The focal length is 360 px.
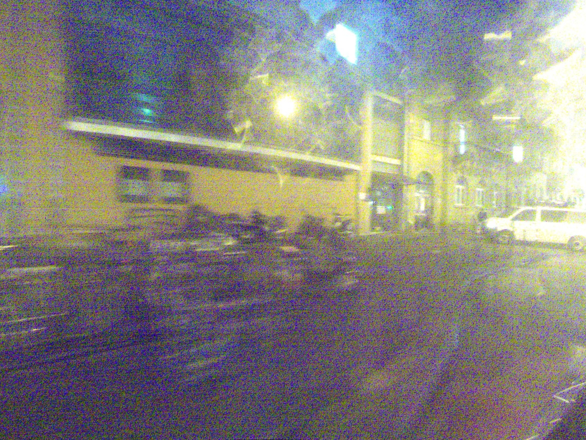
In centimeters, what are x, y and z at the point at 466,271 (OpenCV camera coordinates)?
(439, 125, 949)

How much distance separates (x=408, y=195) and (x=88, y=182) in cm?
1626

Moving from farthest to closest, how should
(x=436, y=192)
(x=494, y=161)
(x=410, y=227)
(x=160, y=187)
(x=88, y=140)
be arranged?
(x=494, y=161) > (x=436, y=192) > (x=410, y=227) > (x=160, y=187) > (x=88, y=140)

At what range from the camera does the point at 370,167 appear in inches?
723

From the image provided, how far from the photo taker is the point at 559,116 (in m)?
40.3

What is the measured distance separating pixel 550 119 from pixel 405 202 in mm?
27769

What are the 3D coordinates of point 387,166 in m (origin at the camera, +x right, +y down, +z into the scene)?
(5.12, -2.80, 20.02)

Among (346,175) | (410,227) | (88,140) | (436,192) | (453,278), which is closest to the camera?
(453,278)

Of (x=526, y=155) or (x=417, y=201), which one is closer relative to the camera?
(x=417, y=201)

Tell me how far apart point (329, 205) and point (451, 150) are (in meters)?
11.2

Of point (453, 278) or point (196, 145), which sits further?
point (196, 145)

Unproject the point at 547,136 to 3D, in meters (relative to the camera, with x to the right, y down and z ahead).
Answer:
(25.25, -8.00, 37.53)

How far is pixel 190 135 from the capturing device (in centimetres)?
1090

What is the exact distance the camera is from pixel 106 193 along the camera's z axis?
10.1 meters

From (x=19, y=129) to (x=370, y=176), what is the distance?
1440cm

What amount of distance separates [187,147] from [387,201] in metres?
11.7

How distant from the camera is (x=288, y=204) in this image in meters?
14.8

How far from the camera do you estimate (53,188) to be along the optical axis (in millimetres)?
9207

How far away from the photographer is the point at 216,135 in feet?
37.5

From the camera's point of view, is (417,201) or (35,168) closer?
(35,168)

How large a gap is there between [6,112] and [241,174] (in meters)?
6.99

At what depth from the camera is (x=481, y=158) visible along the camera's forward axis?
77.8ft

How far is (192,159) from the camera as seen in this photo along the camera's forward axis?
11.9 meters
